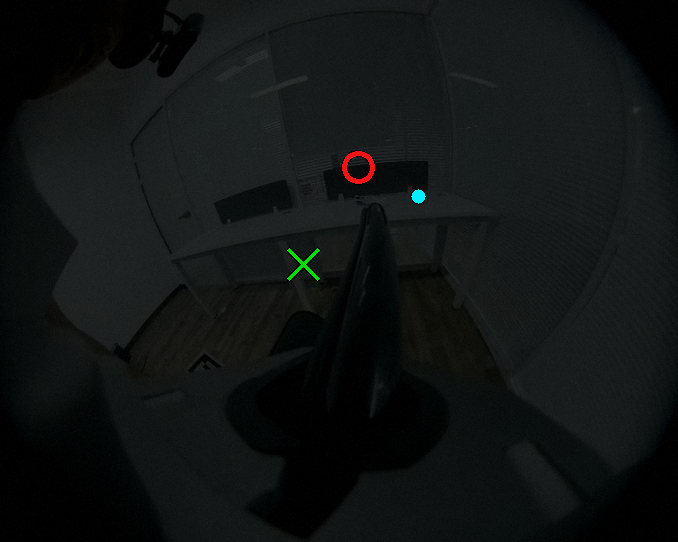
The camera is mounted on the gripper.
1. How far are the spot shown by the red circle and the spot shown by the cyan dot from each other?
19.2 inches
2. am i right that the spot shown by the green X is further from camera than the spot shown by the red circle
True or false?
True
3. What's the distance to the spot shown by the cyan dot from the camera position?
39.8 inches
